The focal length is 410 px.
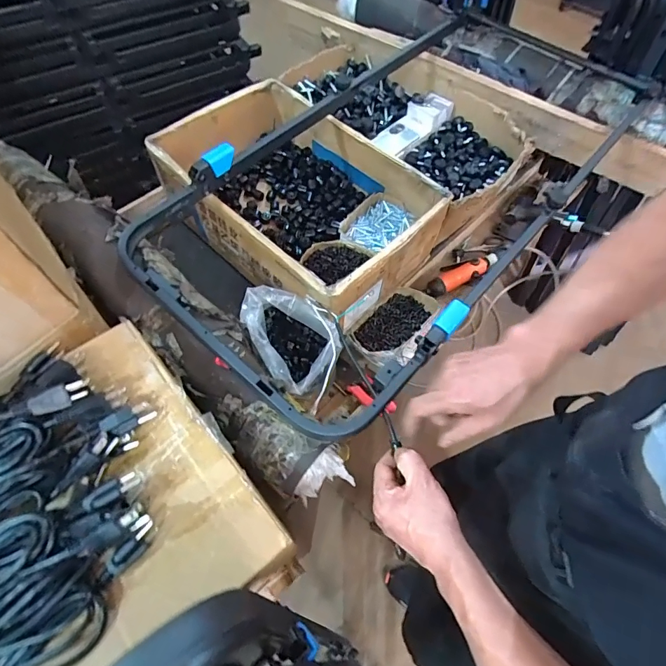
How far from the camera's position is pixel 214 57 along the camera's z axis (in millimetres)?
1553

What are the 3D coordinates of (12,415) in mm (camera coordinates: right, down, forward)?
(-319, 82, 411)

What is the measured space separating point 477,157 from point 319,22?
24.16 inches

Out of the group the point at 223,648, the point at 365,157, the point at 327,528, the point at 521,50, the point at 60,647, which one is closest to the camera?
the point at 223,648

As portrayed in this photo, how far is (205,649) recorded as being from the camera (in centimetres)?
29.1

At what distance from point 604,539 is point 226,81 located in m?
1.874

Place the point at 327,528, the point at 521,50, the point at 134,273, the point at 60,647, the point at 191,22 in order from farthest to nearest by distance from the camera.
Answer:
1. the point at 191,22
2. the point at 327,528
3. the point at 521,50
4. the point at 134,273
5. the point at 60,647

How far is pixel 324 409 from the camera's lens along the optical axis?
31.37 inches

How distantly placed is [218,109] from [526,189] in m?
0.838

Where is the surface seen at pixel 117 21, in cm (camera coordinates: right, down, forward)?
(-67.0, -96.9, 128.2)

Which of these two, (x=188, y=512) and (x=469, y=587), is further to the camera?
(x=188, y=512)

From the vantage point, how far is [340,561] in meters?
1.248

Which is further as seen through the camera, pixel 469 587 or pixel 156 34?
pixel 156 34

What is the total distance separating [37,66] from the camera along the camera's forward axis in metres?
1.219

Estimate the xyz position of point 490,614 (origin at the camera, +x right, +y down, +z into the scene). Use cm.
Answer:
(14.1, 25.1, 36.8)

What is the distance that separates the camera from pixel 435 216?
0.783 m

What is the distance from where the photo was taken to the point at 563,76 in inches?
39.68

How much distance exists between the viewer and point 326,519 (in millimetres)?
1295

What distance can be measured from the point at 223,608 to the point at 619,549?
292 millimetres

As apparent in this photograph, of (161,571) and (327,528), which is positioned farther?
(327,528)

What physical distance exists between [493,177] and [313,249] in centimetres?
48.6

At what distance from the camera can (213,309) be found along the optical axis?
0.652m

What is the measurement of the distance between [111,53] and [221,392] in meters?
1.342
